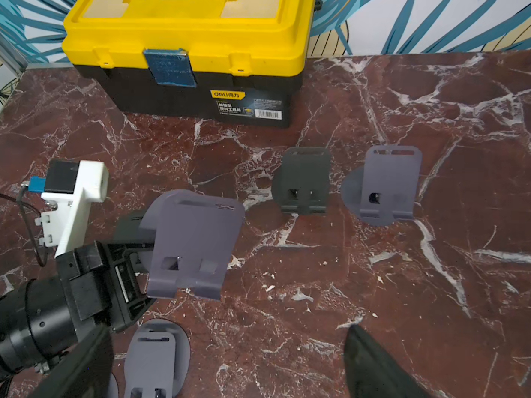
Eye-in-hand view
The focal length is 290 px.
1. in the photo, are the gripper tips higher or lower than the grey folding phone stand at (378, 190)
Lower.
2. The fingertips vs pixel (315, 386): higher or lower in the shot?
Higher.
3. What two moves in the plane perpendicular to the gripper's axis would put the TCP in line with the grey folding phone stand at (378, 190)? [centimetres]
18.5 centimeters right and 8.4 centimeters down.
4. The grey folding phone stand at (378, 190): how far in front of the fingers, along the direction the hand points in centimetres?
24.5 centimeters.
